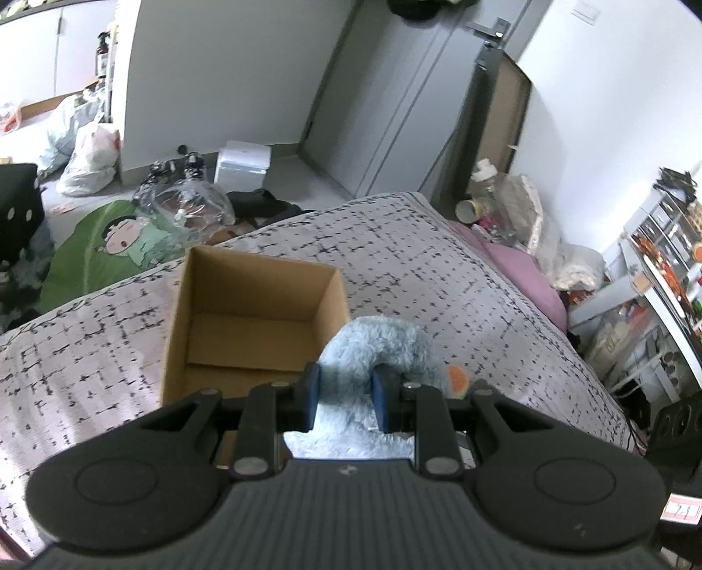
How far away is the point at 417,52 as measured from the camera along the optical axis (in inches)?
38.46

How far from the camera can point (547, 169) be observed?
0.855m

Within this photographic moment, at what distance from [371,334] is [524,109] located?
1.062 metres

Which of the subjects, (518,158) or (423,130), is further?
(423,130)

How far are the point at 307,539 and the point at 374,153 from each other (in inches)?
55.54

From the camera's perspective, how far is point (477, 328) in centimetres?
48.2

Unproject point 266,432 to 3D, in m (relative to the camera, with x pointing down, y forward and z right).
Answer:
(0.034, 0.072, -0.019)

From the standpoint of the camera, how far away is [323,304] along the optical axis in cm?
33.5

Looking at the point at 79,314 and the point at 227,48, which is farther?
the point at 227,48

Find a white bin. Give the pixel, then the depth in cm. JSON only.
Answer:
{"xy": [244, 162], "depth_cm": 113.4}

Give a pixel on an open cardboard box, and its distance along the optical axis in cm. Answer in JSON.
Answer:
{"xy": [246, 325], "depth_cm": 34.5}

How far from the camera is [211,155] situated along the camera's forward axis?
119.9cm

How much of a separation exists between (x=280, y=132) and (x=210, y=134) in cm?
37.3

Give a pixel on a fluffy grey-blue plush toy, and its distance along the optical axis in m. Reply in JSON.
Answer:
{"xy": [382, 347], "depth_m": 0.144}

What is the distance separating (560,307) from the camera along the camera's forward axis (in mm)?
621

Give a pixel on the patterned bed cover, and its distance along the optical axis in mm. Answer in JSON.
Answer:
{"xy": [461, 281], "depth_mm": 536}

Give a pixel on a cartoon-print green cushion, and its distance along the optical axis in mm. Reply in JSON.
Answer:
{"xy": [114, 246], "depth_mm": 835}

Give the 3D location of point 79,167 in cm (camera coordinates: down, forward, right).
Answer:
(-46.6, 83.7, -99.0)

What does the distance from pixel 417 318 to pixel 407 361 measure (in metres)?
0.321

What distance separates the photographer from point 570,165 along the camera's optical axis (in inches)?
31.16

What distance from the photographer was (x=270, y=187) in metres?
1.330

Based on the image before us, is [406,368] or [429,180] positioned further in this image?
[429,180]
